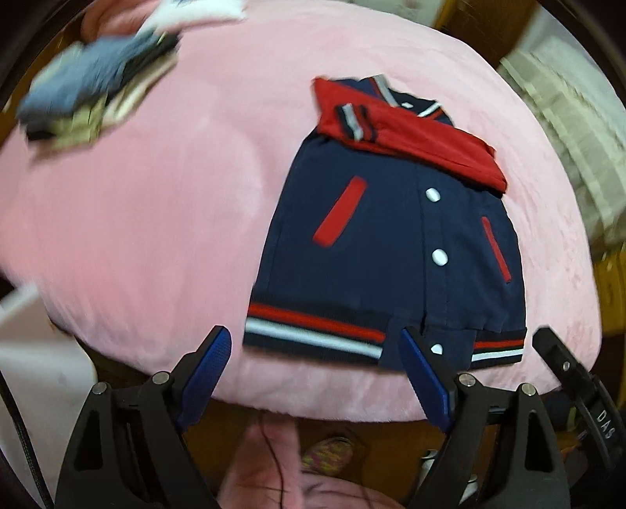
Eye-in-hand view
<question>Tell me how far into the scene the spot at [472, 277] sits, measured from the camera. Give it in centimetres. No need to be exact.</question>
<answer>Around 17 centimetres.</answer>
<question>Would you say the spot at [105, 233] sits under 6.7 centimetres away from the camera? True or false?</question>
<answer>False.</answer>
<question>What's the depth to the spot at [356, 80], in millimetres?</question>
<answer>Around 250 millimetres.</answer>
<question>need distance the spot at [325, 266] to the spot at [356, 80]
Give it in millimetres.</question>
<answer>Around 268 millimetres.</answer>
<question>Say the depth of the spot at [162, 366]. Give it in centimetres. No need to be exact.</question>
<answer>Around 13 centimetres.</answer>
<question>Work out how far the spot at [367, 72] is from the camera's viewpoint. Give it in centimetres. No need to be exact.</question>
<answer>Around 29 centimetres.</answer>
